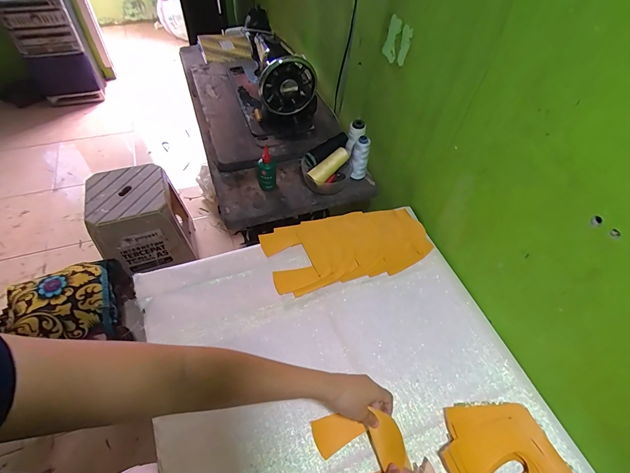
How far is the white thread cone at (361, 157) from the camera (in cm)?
82.0
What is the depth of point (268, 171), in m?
0.776
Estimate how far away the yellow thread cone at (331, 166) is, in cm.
80.8
